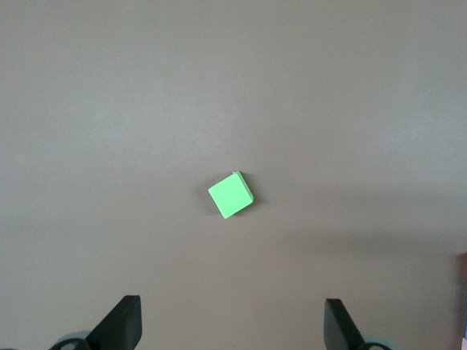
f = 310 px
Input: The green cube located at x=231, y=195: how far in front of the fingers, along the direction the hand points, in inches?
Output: 15.4 inches along the approach axis.
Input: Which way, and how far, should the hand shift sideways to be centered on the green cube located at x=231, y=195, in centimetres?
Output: About 2.8 centimetres to the left.
